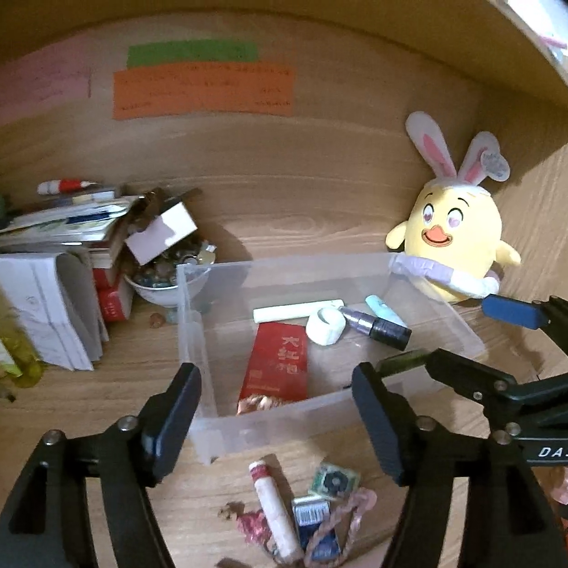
Q1. Which one's nearer, the pale blue tube or the red packet located at column 276, row 379?
A1. red packet

Q2. I'm wondering whether the white tape roll located at column 324, row 327 is less wide than 2 cm.
A2. No

Q3. Along the viewing direction, how far away is the white tape roll located at column 324, row 327, in cm?
A3. 28.0

Q4. What's the straight distance from the pale blue tube located at column 375, row 302 over to the white tape roll located at column 324, row 327, in cm?
A4. 9.8

